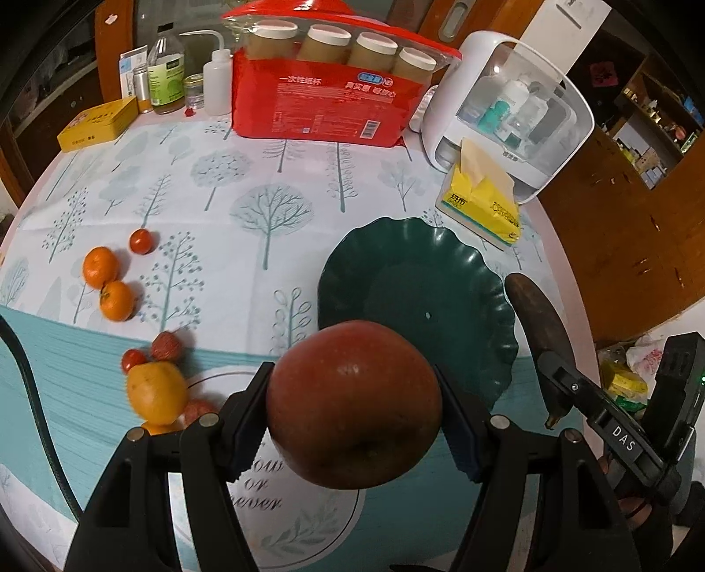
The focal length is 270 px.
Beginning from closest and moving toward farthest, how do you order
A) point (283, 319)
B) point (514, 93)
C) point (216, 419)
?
point (216, 419) < point (283, 319) < point (514, 93)

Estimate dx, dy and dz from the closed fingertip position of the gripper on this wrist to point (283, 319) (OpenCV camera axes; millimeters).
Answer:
(-64, -15, 124)

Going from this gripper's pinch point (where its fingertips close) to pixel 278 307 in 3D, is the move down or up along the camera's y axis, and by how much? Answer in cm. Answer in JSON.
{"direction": "up", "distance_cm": 2.6}

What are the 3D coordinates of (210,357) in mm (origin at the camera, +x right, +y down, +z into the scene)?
(-127, 53, 220)

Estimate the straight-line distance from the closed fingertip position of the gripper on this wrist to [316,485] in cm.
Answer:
14.9

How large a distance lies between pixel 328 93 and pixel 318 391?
381 millimetres

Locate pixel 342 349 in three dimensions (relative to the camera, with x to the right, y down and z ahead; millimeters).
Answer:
(-3, 16, 84)

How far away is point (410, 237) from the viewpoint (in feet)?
1.040

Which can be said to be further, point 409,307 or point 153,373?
point 409,307

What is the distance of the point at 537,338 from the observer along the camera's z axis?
17.5cm

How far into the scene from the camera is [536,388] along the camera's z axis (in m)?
0.299

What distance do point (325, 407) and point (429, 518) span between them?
24.7cm

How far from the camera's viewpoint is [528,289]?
20.0cm

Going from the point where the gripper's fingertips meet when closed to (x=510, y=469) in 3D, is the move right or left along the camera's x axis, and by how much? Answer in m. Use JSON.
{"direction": "right", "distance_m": 0.043}

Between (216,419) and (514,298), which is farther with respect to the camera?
(514,298)

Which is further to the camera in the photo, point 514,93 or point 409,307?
point 514,93

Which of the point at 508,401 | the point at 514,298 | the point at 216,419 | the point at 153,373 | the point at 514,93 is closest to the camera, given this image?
the point at 216,419

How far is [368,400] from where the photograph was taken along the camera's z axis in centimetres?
7.5

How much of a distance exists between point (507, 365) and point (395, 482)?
7.12 inches

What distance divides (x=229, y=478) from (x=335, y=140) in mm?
453

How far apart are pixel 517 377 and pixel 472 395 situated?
281 mm

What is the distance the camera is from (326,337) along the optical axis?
9.0 cm

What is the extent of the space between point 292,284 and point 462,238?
259 mm

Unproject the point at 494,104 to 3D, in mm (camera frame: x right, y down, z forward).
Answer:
(272, -367, 360)

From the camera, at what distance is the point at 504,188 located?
36.2cm

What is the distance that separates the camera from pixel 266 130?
0.342 meters

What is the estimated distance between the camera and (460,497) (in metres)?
0.216
